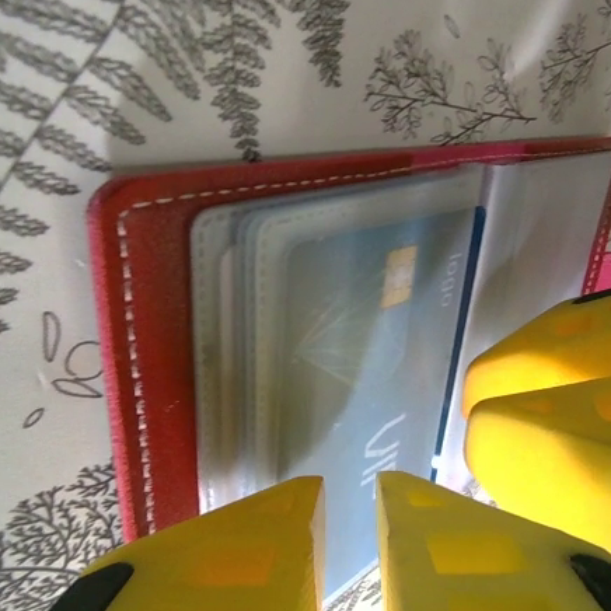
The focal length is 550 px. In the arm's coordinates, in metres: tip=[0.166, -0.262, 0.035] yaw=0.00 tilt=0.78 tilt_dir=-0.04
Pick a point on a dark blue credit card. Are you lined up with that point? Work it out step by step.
Dark blue credit card: at (365, 342)
Spot straight below the gripper: (300, 461)
Error right in the image ≈ 0.017 m
Error up in the image ≈ 0.018 m
Image right, in the arm's axes = (cos(yaw), sin(yaw)) = (cos(0.00), sin(0.00)) = (1.000, 0.000)
Image up, in the arm's axes = (-sin(yaw), cos(yaw)) = (0.000, 1.000)
Move = error right * image right + error up * image up = 0.017 * (1.000, 0.000) + 0.018 * (0.000, 1.000) = (0.017, 0.018) m
Goal = tip + move = (0.166, -0.262) + (0.017, 0.018) = (0.183, -0.244) m
Length of the move = sqrt(0.017^2 + 0.018^2) = 0.025 m
Lined up (within 0.02 m)? 0.025 >= 0.02, so no
